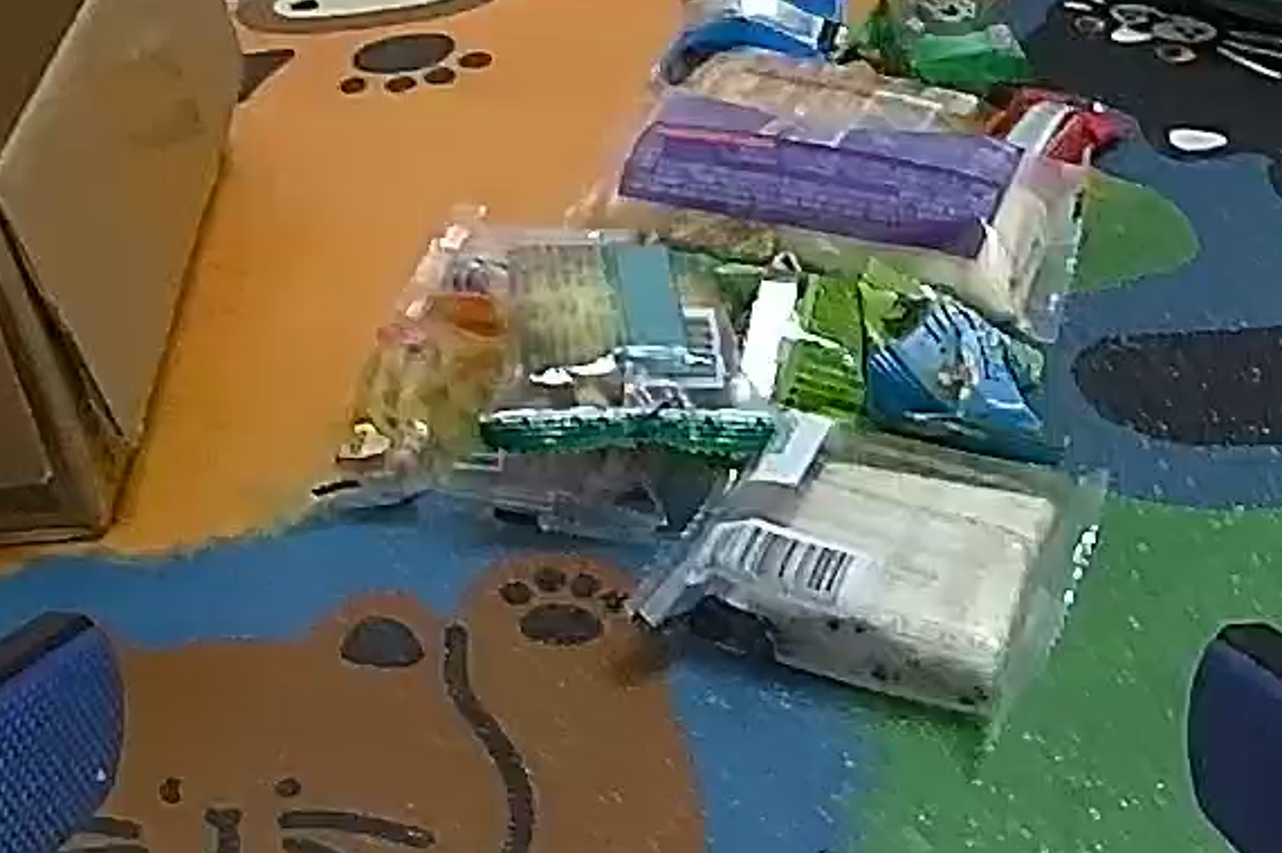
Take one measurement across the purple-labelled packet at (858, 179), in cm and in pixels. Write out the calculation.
Real size ≈ 10.2 cm
Edges: (634, 146), (1001, 200)
Size in the image = √((1001 - 634)² + (200 - 146)²) = 371 px
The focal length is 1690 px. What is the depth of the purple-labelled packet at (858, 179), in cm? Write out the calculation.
Distance = focal length · real size / size in the image = 1690 · 10.2 / 371 = 46.5 cm
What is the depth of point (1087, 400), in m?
0.40
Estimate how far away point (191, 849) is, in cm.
31.0
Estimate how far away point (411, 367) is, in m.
0.41
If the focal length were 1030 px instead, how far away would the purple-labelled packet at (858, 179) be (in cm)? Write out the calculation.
Distance = focal length · real size / size in the image = 1030 · 10.2 / 371 = 28.3 cm
